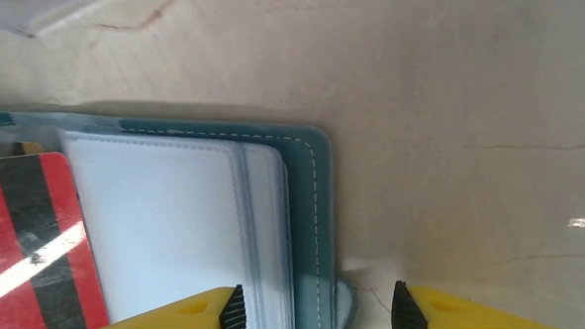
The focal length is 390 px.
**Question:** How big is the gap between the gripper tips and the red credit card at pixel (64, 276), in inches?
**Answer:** 3.3 in

